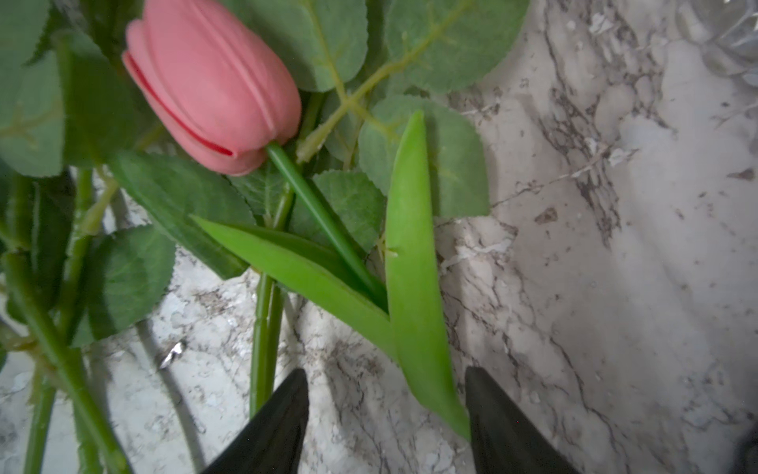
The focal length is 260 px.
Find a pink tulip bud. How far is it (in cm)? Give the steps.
Pixel: (213, 81)
Opposite edges: (161, 120), (256, 35)
Size in pixels = √((256 - 161)² + (120 - 35)²) = 127 px
Actual size ≈ 3.4 cm
Distance = focal length · actual size / size in pixels = 260 · 3.4 / 127 = 7.0 cm
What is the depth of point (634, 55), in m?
0.118
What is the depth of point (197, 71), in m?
0.068
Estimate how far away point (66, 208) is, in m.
0.100
